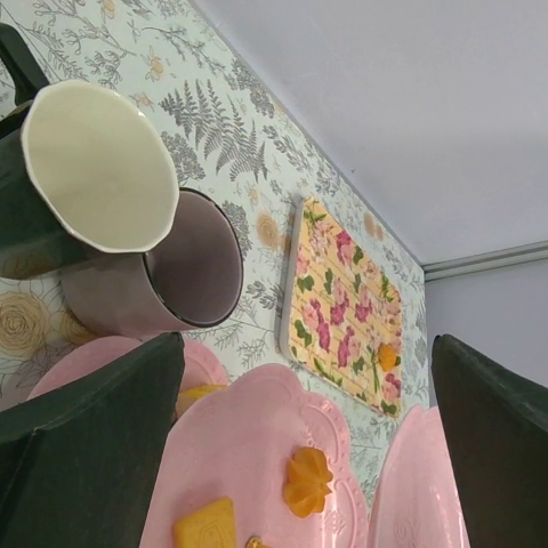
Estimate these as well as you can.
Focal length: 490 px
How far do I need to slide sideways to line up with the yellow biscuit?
5.1 cm to the left.
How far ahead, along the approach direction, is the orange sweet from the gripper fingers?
Approximately 1.9 cm.
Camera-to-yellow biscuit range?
Approximately 23.9 cm.
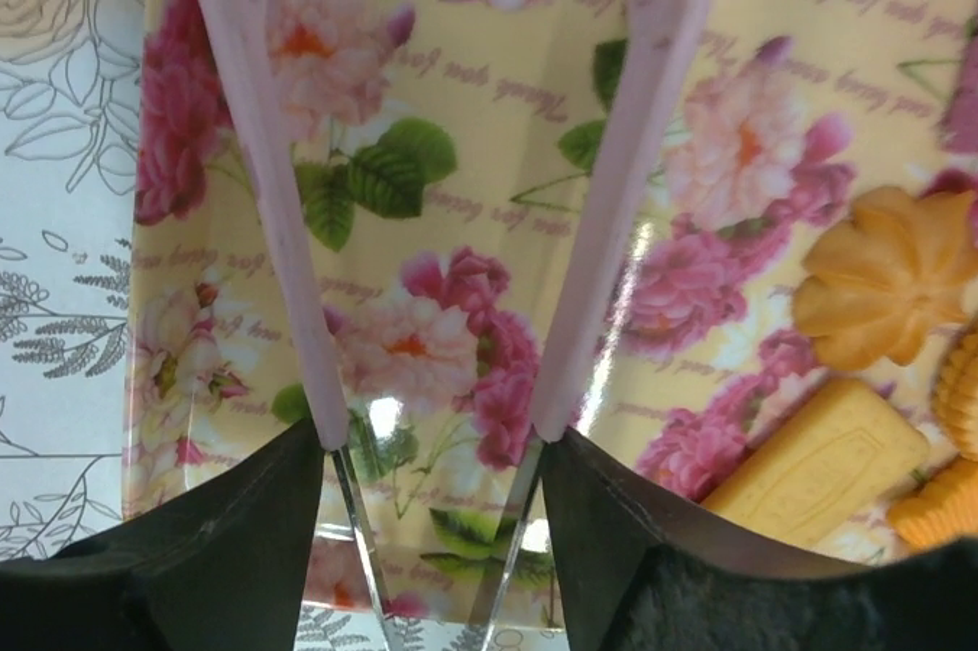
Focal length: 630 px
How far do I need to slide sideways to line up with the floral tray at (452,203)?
0.5 cm to the right.
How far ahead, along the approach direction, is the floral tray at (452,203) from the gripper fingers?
Approximately 2.6 cm.
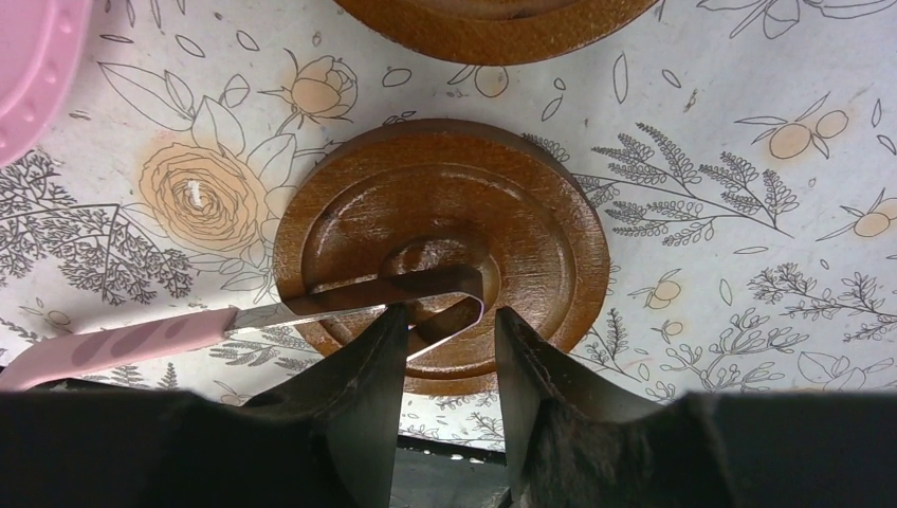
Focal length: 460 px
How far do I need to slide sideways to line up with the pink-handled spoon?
11.8 cm to the left.
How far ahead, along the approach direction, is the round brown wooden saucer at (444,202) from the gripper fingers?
Approximately 1.9 cm.
